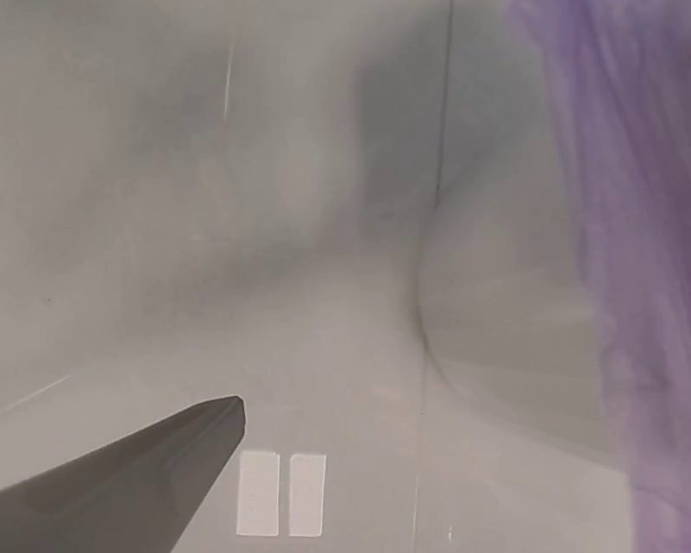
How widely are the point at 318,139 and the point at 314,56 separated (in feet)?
0.192

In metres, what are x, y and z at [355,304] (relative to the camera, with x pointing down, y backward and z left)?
(0.016, -0.252, -0.006)

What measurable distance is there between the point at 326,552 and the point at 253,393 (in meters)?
0.094

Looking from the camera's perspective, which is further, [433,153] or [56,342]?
[433,153]

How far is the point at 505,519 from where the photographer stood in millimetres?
253

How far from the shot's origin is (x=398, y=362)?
0.254 meters

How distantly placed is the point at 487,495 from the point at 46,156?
31.3 centimetres

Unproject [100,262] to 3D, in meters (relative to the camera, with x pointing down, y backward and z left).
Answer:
(-0.003, -0.225, 0.127)

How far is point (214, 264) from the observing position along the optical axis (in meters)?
0.238

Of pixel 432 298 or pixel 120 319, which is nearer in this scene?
pixel 120 319

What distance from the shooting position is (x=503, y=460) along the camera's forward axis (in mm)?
258

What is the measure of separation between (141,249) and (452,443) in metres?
0.199

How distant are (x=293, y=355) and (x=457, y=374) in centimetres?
9.2

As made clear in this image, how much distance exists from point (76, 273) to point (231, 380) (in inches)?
3.78

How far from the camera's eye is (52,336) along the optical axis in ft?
0.708

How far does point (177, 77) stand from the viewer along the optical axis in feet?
0.799

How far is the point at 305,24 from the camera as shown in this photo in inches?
10.46

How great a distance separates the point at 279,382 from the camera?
239 mm

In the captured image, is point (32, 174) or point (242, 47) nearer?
point (32, 174)

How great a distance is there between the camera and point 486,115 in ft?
0.946

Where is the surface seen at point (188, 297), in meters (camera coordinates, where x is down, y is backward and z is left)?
(0.012, -0.234, 0.081)
